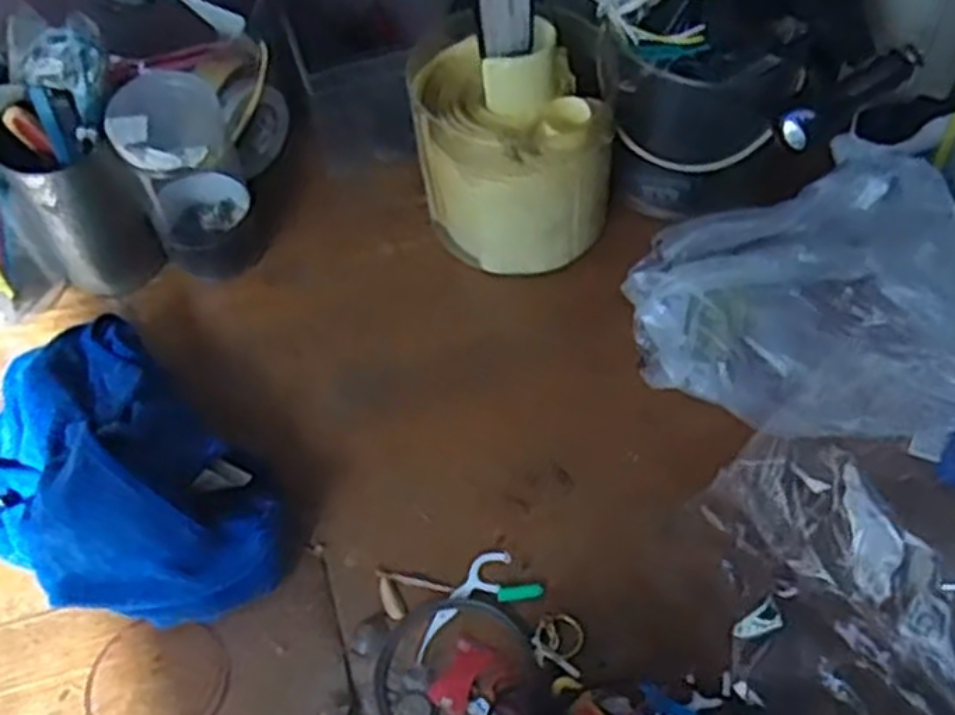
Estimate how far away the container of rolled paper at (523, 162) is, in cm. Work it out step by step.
Opposite edges: (537, 16), (537, 275)
True size ≈ 16.7 cm
Apparent size = 275 − 16 = 259 px
Focal length ≈ 990 px
Distance = focal length × true size ÷ apparent size = 990 × 16.7 ÷ 259 = 63.8 cm
